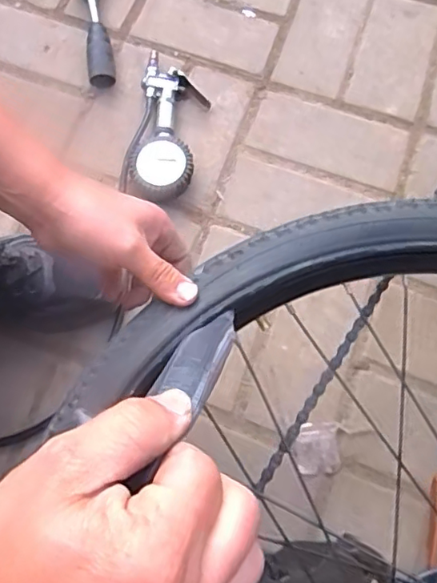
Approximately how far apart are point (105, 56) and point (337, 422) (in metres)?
0.499

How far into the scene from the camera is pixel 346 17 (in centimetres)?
69.6

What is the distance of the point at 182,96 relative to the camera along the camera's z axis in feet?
2.119

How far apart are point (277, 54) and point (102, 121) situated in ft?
0.810

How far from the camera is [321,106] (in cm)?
67.2

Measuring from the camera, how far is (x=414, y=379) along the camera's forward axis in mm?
610

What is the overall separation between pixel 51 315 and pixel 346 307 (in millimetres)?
309

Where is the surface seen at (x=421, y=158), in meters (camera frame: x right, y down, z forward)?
(0.242, -0.169, 0.661)

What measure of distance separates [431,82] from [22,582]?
711 mm

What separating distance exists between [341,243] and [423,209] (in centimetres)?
6.7

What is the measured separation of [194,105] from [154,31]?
5.21 inches

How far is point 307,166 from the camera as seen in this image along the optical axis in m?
0.652

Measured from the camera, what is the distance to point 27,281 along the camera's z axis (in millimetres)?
527

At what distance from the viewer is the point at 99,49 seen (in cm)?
63.6

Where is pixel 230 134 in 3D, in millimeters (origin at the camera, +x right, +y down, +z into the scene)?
(14, -199, 650)

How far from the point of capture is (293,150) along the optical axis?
65.6 cm

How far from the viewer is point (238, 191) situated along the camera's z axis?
64.3cm

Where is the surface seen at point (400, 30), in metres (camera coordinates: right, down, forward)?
(0.244, -0.358, 0.705)
